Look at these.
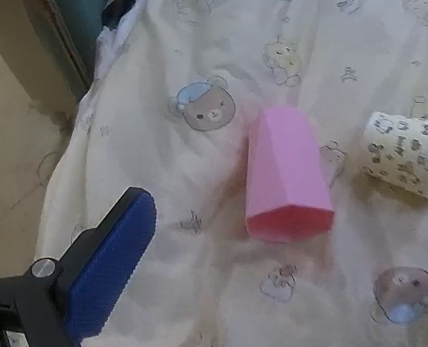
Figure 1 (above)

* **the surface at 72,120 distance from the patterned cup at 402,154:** 952 millimetres
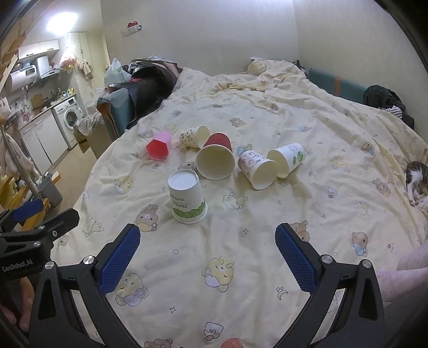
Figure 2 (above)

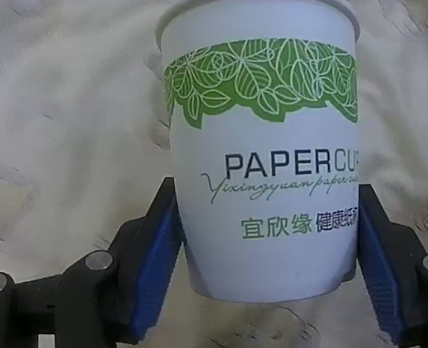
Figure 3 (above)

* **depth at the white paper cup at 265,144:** 90 millimetres
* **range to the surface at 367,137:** 212 millimetres
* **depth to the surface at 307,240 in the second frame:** 223 millimetres
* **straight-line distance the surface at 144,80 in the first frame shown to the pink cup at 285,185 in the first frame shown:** 166 millimetres
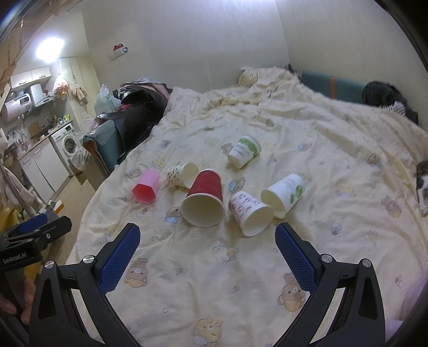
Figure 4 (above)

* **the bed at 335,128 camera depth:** 455 millimetres
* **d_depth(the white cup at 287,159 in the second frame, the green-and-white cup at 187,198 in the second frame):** 50 millimetres
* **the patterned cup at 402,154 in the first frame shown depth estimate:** 236 millimetres
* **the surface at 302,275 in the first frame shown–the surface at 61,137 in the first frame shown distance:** 907 millimetres
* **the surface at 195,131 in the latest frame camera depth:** 699 millimetres
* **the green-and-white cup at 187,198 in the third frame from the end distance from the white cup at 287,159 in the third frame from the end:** 218 millimetres
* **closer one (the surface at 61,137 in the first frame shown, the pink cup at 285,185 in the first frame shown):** the pink cup at 285,185 in the first frame shown
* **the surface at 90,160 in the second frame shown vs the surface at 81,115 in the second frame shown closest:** the surface at 90,160 in the second frame shown
